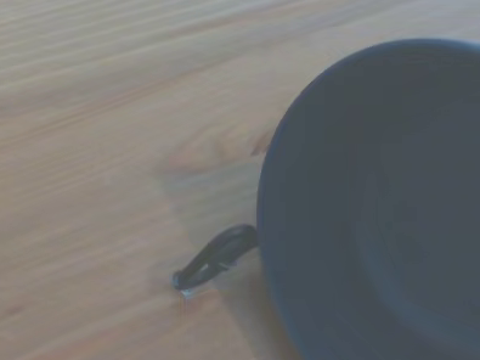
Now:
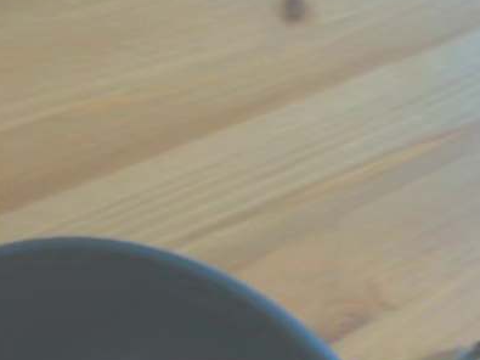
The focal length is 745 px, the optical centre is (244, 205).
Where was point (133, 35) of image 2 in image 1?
out of view
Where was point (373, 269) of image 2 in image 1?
hidden
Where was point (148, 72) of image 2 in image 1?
out of view
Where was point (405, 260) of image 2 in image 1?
hidden
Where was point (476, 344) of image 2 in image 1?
hidden
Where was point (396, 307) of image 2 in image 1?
hidden
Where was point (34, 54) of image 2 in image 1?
out of view
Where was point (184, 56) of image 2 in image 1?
out of view
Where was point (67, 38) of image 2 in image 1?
out of view
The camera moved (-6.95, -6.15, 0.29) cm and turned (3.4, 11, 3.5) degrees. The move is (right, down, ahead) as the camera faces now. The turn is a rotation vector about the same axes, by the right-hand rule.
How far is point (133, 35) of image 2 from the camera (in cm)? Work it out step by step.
Match in image 1: out of view, so can't triangulate
Depth ≈ 34.5 cm
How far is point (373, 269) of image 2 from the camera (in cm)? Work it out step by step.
Match in image 1: hidden, so can't triangulate
Depth ≈ 32.9 cm
